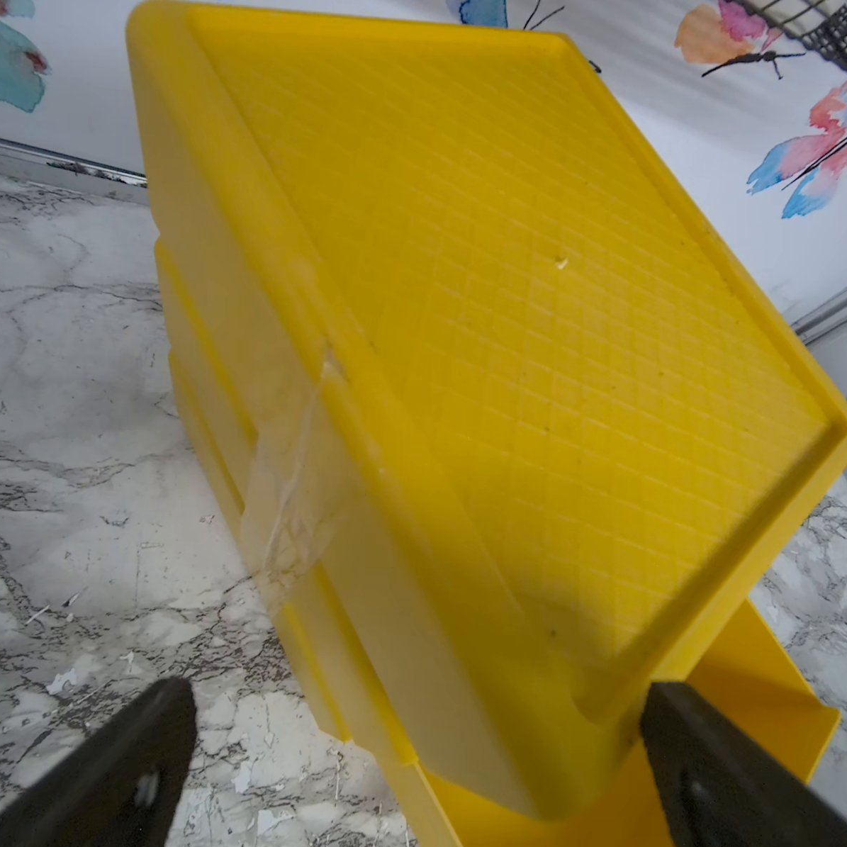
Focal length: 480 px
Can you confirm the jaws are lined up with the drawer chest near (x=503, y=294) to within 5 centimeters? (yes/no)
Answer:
No.
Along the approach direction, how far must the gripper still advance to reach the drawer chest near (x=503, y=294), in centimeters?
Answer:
Approx. 7.3 centimeters.
